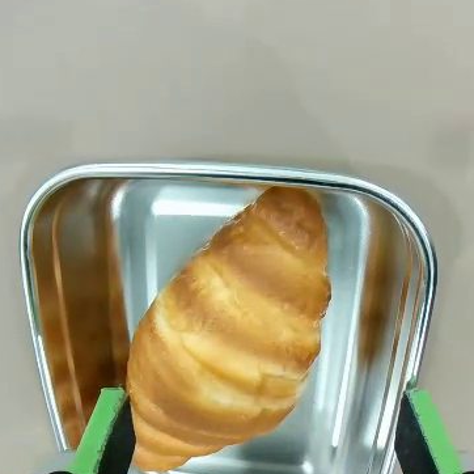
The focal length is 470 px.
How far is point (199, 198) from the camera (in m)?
0.185
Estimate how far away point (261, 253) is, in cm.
15.9
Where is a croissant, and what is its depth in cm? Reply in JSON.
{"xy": [232, 322], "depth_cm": 15.6}
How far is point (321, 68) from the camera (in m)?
0.163
